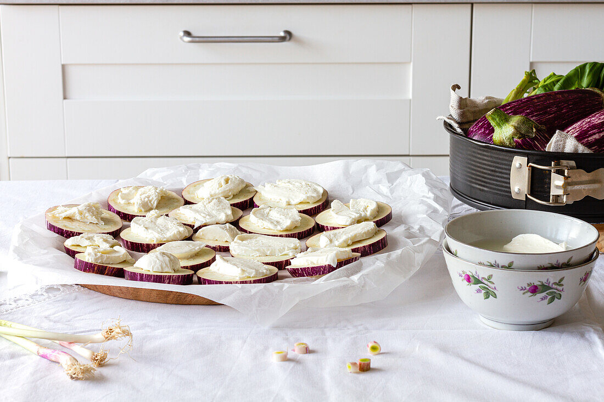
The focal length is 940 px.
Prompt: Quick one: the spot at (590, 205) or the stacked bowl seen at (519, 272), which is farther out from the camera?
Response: The spot at (590, 205).

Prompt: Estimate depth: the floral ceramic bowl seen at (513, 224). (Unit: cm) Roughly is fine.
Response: 85 centimeters.

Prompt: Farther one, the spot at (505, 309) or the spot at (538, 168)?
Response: The spot at (538, 168).

